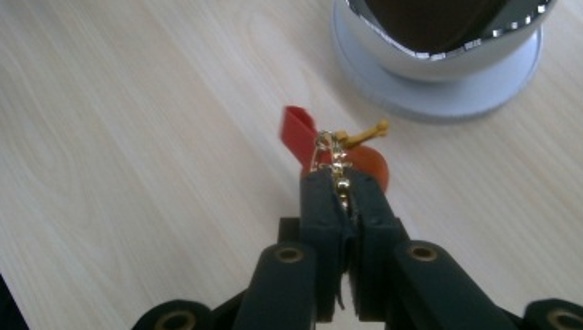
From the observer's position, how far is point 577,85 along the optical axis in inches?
10.65

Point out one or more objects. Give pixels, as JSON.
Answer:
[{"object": "red tag", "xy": [297, 132]}]

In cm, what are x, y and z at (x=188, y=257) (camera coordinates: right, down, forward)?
(-7.1, 6.4, 24.1)

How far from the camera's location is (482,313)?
5.4 cm

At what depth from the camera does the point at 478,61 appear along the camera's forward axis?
7.91 inches

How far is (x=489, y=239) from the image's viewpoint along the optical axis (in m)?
0.238

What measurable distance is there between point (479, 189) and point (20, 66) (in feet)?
1.214

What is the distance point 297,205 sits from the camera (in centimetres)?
24.9

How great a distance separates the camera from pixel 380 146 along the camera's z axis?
0.855ft

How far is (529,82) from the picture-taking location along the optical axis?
0.272 metres

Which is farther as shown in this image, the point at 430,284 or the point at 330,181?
the point at 330,181

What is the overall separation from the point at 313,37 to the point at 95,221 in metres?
0.217

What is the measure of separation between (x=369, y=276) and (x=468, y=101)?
0.219 m

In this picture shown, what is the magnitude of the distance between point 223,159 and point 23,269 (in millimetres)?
154

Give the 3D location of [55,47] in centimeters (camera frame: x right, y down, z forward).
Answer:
(-19.2, -9.6, 29.2)

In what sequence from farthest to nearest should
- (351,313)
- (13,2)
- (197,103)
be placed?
(13,2) → (197,103) → (351,313)

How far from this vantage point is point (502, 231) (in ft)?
0.786

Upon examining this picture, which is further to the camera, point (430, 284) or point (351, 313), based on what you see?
point (351, 313)
